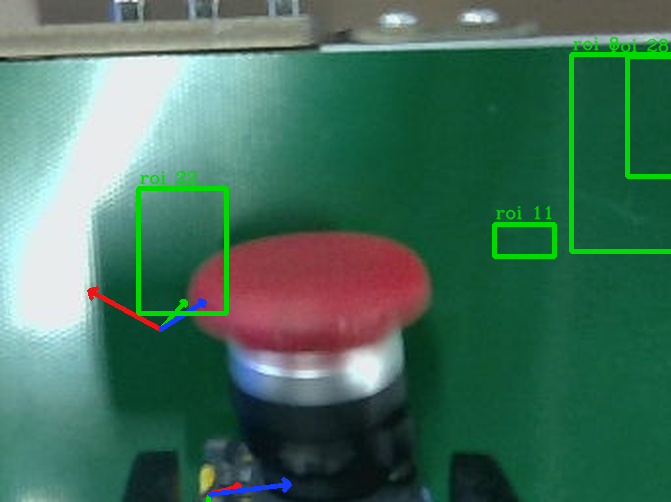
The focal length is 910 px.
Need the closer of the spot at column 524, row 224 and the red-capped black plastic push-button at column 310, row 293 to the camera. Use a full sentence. The nearer to the camera, of the spot at column 524, row 224 and the red-capped black plastic push-button at column 310, row 293, is the red-capped black plastic push-button at column 310, row 293.
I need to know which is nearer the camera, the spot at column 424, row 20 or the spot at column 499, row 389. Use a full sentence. In the comparison between the spot at column 424, row 20 and the spot at column 499, row 389, the closer to the camera is the spot at column 499, row 389.
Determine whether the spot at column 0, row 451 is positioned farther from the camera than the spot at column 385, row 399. yep
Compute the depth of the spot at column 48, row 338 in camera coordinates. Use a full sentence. The camera sees the spot at column 48, row 338 at a depth of 171 mm.
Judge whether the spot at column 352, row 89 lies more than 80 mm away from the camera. yep
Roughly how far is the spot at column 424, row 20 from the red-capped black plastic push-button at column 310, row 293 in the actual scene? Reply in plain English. Straight-line distance, the spot at column 424, row 20 to the red-capped black plastic push-button at column 310, row 293: 114 mm.
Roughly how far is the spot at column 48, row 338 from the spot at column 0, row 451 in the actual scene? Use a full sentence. The vector from the spot at column 48, row 338 to the spot at column 0, row 451 has a length of 26 mm.
